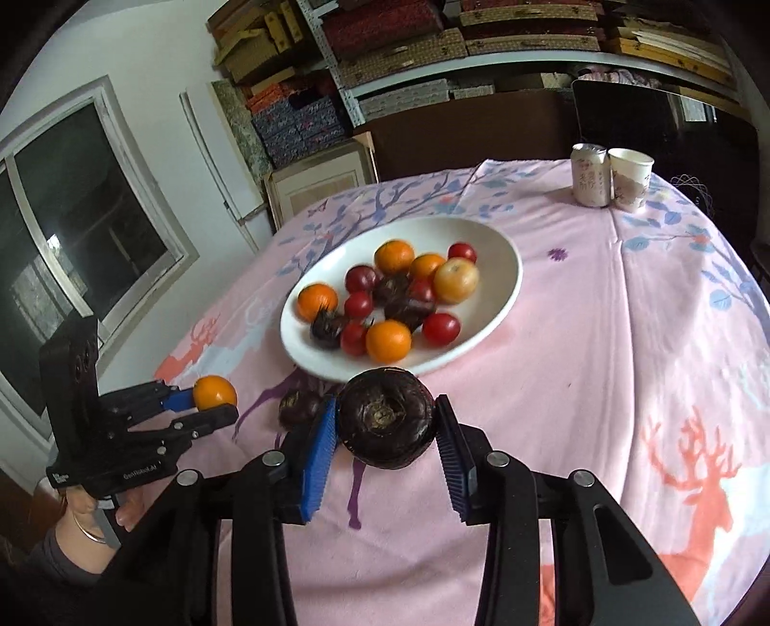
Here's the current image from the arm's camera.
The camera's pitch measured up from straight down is 52°.
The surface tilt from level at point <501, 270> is 39°.
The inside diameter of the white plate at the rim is 24.6 centimeters.
